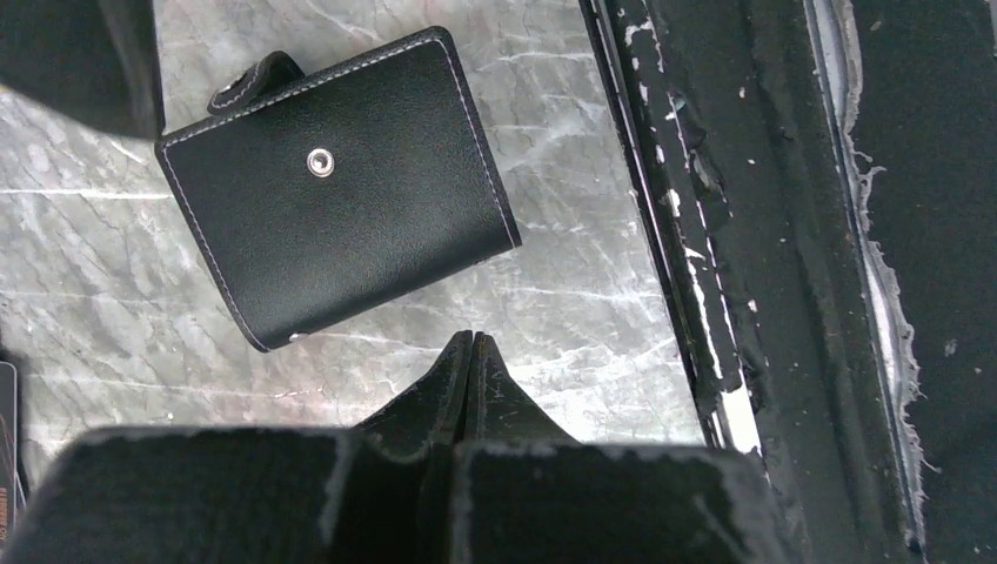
The width across the black card holder at pixel (334,179) works out to 0.104 m.
